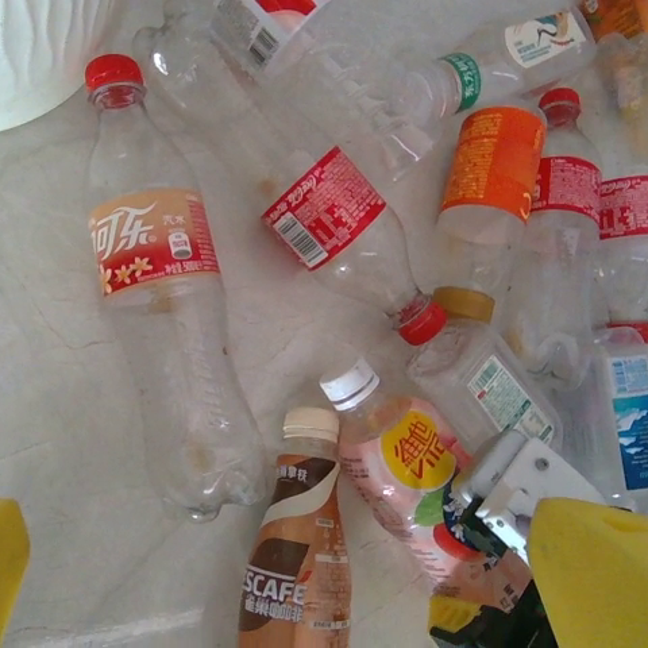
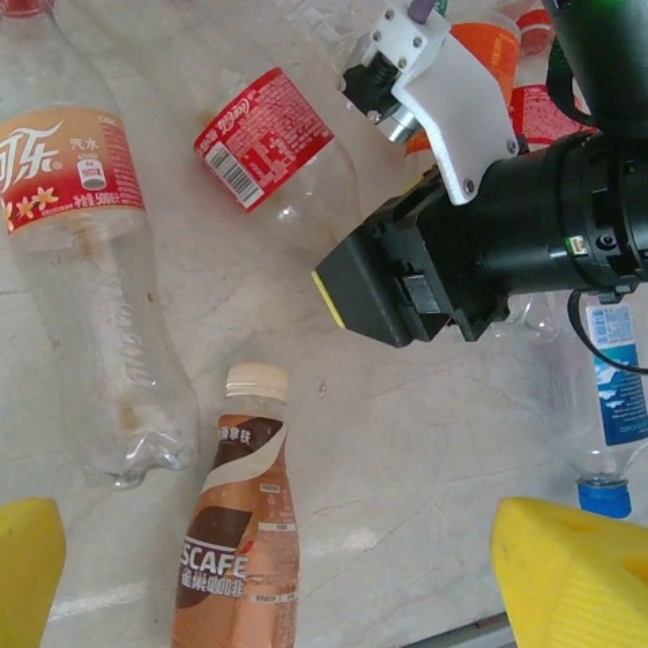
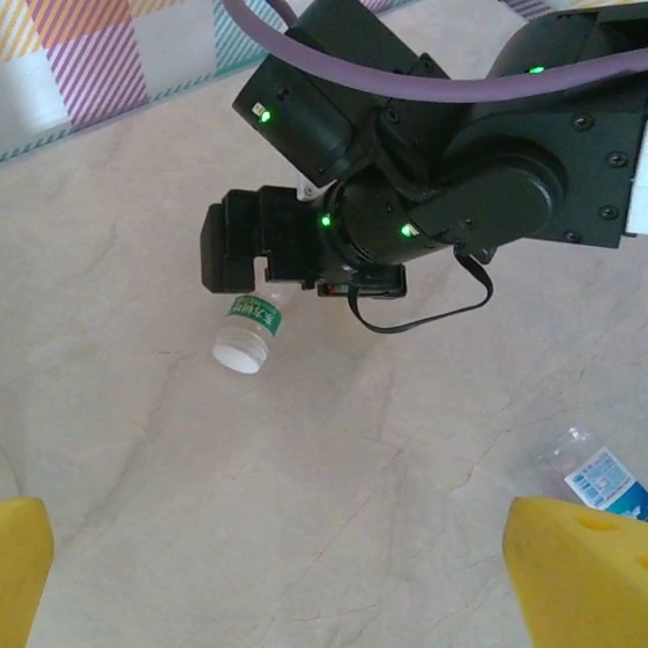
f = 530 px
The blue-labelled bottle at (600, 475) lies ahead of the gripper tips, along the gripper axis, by 20.0 centimetres.
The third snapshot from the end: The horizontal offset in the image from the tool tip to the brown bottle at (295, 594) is 1.1 centimetres right.
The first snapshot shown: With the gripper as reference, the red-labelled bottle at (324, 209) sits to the right.
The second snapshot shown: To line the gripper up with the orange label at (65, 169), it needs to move 8.6 centimetres left.
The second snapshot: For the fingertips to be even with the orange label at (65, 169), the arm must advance 15.5 centimetres.
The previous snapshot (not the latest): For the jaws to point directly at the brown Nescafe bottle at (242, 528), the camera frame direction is down.
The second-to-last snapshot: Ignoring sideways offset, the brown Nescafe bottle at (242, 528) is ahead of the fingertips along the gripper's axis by 11.1 centimetres.
